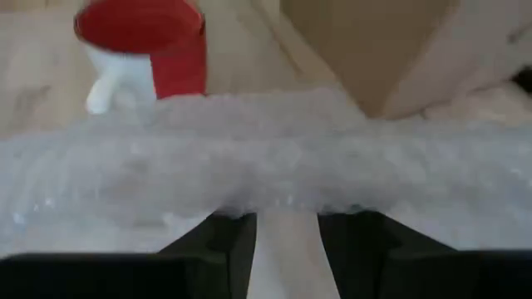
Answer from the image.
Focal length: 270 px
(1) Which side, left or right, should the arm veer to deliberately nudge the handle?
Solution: Left.
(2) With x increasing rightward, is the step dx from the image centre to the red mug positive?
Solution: No.
